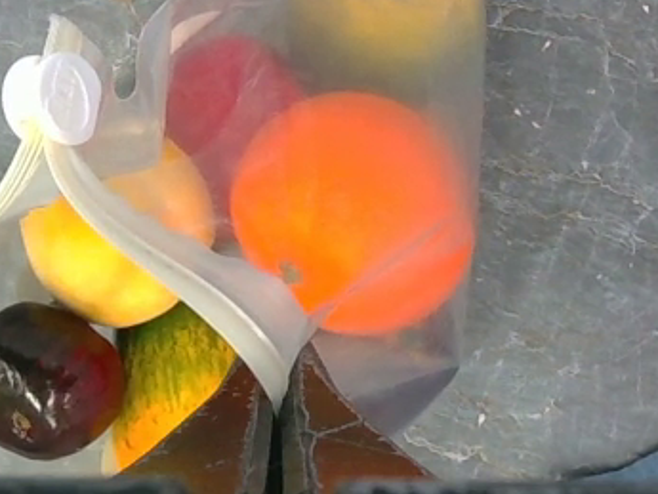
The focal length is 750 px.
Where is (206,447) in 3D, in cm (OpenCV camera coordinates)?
(-1.5, 2.4, 8.8)

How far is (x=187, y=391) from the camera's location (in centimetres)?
23.3

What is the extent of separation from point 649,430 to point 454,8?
0.231 m

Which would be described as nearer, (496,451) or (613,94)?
(613,94)

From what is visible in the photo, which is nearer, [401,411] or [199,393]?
[199,393]

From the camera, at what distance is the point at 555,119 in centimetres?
35.2

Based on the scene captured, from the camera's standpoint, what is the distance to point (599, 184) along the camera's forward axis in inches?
14.12

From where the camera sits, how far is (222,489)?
74 mm

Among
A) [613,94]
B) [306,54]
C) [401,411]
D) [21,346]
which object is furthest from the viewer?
[401,411]

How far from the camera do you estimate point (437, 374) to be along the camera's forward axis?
0.377m

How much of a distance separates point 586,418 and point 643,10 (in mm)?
198

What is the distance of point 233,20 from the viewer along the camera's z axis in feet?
1.102

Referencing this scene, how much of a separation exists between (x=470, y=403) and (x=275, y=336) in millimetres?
277

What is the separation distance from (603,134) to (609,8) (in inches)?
2.21

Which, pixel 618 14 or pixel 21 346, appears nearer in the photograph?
pixel 21 346

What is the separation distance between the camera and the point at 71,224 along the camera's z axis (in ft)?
0.698

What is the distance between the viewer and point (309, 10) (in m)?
0.333

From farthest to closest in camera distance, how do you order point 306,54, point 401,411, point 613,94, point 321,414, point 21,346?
point 401,411 > point 613,94 > point 306,54 > point 21,346 > point 321,414

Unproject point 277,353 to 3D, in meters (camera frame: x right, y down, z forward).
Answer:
(-0.009, 0.018, 0.126)

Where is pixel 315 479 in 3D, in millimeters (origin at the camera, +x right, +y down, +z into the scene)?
(-1, 24, 78)

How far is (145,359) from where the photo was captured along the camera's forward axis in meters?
0.238

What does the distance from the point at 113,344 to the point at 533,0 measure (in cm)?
24.0

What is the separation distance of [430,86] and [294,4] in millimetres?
71
